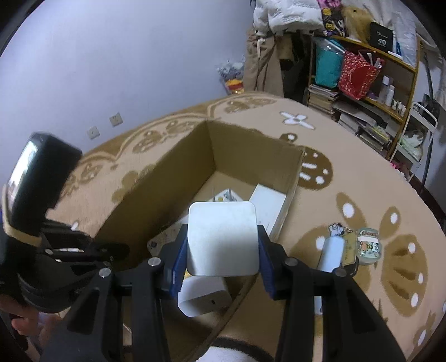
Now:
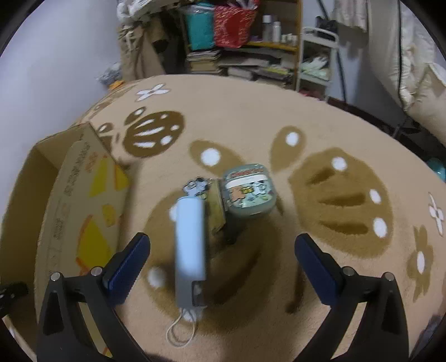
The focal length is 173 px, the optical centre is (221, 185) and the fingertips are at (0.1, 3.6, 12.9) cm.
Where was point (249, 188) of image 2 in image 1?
[370, 245]
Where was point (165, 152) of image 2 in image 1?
[318, 190]
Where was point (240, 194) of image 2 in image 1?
[366, 247]
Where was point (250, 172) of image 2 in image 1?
[372, 235]
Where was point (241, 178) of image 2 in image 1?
[368, 237]
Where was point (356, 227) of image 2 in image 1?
[404, 293]
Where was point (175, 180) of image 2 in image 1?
[324, 218]
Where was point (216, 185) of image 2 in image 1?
[355, 236]
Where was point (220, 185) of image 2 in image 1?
[357, 236]
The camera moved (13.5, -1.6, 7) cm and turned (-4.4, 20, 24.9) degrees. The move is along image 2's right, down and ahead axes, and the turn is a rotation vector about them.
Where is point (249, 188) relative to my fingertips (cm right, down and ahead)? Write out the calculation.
Same point in image 1: (370, 245)
Lens distortion: too large to triangulate
Depth: about 17.2 cm
Right of the camera = (x - centre x) * depth / focal length = (249 - 221) * 17.2 / 173 = 2.8 cm
Down from the camera = (y - centre y) * depth / focal length = (188 - 185) * 17.2 / 173 = 0.3 cm
Offset = (right, down, depth) - fingertips = (2.8, 0.3, 17.2) - (0.1, 3.6, 12.9) = (2.7, -3.3, 4.3) cm
Between the fingers? no
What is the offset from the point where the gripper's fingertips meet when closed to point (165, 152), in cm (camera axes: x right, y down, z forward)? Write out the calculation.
Same point in image 1: (318, 190)
Lens distortion: too large to triangulate
Depth: about 23.5 cm
Right of the camera: about -8.1 cm
Down from the camera: about -4.7 cm
Offset = (right, down, depth) - fingertips = (-8.1, -4.7, 23.5) - (0.1, 3.6, 12.9) = (-8.2, -8.3, 10.6) cm
Between the fingers? no
